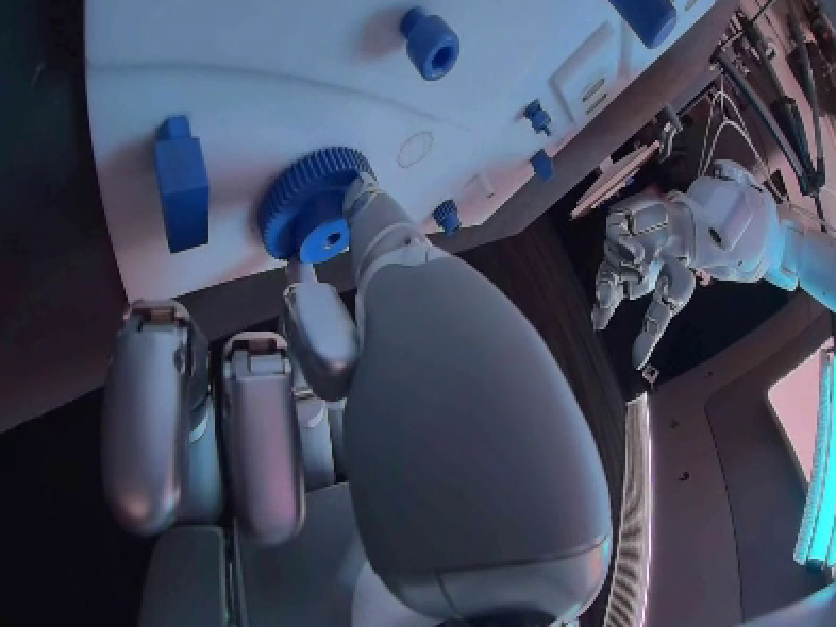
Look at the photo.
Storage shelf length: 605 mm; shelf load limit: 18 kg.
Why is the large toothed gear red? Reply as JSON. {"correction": "The large toothed gear is blue, not red."}
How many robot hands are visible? Two robot hands
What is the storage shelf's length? The storage shelf is 605 mm long.
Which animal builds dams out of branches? The beaver
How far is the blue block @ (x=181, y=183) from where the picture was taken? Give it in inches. 2.2 inches
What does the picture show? A robot hand grips a toothed part on a pale board holding several other parts, with a second robot hand in the background.
